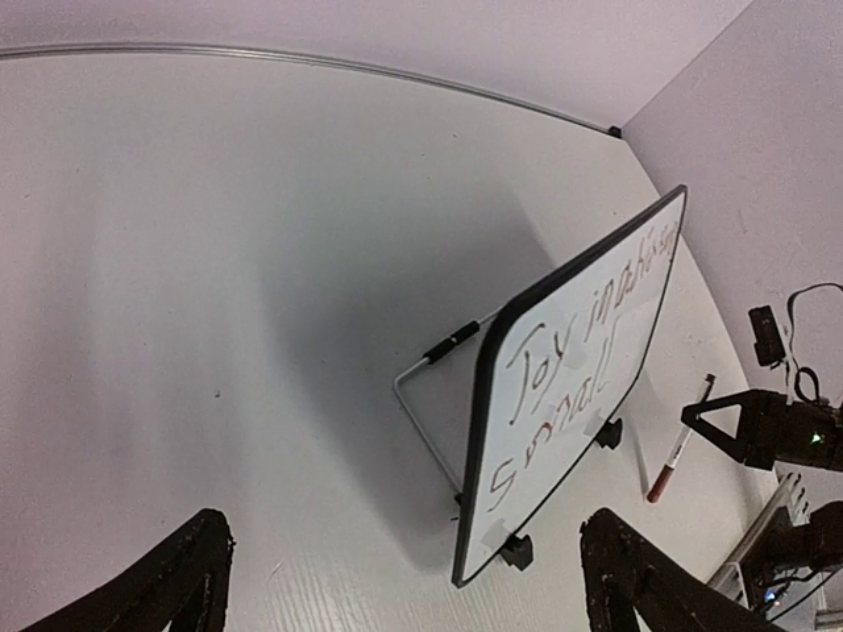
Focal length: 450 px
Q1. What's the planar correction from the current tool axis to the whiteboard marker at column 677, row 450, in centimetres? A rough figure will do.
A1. 29 cm to the right, then 23 cm down.

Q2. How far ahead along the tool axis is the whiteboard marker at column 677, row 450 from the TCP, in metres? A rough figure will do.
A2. 0.24 m.

